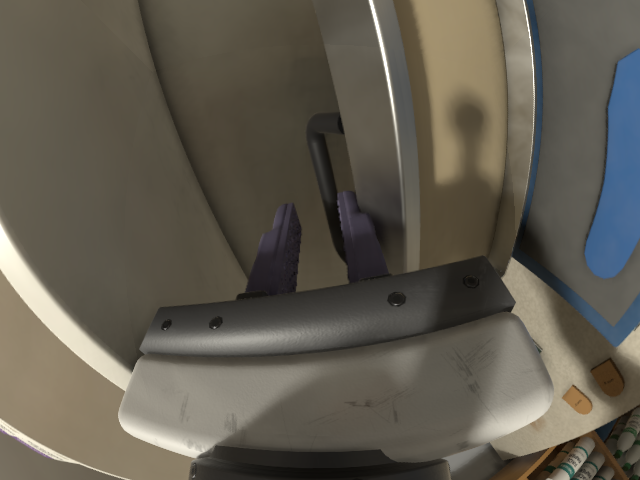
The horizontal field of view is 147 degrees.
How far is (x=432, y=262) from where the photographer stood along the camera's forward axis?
205 millimetres

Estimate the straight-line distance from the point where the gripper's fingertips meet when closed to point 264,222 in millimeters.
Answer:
227

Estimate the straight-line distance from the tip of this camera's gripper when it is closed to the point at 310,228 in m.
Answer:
0.245

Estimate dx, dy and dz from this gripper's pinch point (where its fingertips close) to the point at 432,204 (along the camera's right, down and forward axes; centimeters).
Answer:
(8.3, -0.8, 1.7)

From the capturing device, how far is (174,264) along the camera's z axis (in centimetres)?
15.0

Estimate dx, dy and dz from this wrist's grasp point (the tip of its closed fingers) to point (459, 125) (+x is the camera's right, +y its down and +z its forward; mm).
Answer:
(105, -68, 0)

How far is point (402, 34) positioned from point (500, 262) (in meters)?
0.324

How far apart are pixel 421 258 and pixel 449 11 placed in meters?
0.194

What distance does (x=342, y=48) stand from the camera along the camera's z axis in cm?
7.6

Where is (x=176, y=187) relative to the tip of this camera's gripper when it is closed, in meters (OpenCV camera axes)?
(-0.134, -0.032, 0.053)

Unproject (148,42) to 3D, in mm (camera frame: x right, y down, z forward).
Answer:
(-208, -240, 182)

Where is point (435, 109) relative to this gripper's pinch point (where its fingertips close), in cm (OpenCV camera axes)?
(7.4, -6.6, -1.9)

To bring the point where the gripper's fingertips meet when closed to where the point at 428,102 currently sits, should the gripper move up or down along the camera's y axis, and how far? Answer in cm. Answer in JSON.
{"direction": "up", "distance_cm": 6.7}

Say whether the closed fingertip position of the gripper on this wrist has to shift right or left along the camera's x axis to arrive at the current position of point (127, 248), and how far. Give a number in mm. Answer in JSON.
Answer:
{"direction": "left", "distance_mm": 95}

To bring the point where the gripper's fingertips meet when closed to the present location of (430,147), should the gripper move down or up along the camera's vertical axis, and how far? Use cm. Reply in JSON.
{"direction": "up", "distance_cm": 4.2}

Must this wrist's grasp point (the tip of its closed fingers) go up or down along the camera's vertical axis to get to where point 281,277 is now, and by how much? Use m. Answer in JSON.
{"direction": "down", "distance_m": 0.033}

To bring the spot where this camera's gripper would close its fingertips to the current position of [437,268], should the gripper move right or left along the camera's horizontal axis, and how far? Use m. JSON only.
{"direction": "right", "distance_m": 0.033}

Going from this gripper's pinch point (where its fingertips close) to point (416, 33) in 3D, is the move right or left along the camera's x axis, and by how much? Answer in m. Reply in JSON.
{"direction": "right", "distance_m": 0.056}

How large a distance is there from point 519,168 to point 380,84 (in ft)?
0.820

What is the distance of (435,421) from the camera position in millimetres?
32
